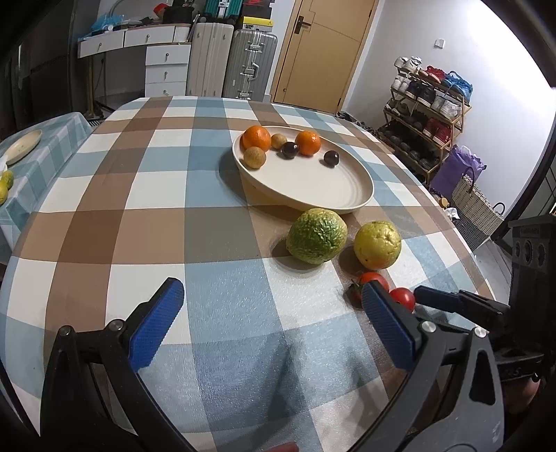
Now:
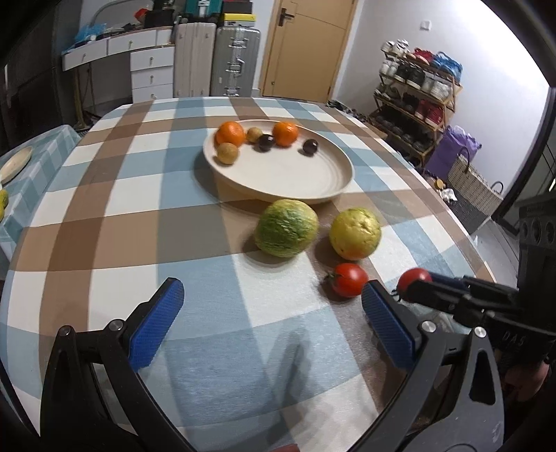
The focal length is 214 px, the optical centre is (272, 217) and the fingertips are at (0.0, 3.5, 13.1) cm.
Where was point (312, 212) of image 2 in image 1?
[343, 222]
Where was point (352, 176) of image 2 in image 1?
[372, 190]
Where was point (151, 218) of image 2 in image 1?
[177, 215]
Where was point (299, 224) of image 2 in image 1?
[333, 232]
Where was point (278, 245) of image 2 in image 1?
[312, 252]
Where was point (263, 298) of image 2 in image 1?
[292, 303]
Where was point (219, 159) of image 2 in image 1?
[246, 162]
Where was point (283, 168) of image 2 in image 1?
[306, 176]
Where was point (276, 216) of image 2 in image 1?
[312, 223]
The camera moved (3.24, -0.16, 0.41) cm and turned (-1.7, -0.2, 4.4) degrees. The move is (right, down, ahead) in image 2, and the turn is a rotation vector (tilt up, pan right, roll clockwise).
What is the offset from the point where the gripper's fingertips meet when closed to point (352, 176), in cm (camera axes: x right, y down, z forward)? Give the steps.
Match in image 1: (372, 190)
Lens distortion: too large to triangulate
Depth ~ 28.3 cm
Right of the camera ~ 11.2 cm
Down from the camera ~ -5.7 cm
From the fingertips = (right, down, depth) - fingertips = (11.2, -5.7, 28.3) - (0.0, 3.5, 13.1) = (11.2, -9.2, 15.2) cm
Would the fingertips close on that exact spot? no
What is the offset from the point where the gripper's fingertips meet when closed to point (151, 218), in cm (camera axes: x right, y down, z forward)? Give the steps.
Match in image 1: (177, 215)
Lens distortion: too large to triangulate
Depth ~ 21.2 cm
Right of the camera ~ -13.6 cm
Down from the camera ~ 0.1 cm
From the fingertips = (right, down, depth) - fingertips = (-13.6, 0.1, 21.2) - (0.0, 3.5, 13.1) = (-13.6, -3.4, 8.1) cm
Would the fingertips close on that exact spot? no
